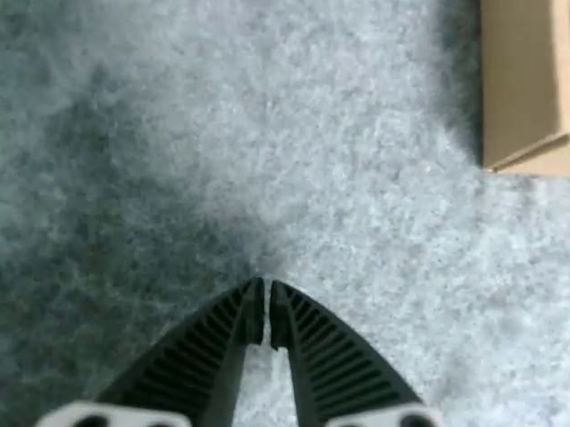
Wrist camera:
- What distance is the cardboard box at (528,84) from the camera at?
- ~11.4 centimetres.
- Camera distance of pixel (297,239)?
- ~13.4 centimetres.
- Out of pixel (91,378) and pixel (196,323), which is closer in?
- Pixel (196,323).
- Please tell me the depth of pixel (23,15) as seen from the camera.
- ~14.3 centimetres.
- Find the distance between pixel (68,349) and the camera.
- ~12.8 centimetres.
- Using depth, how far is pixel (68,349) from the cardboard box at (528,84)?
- ~15.8 centimetres.
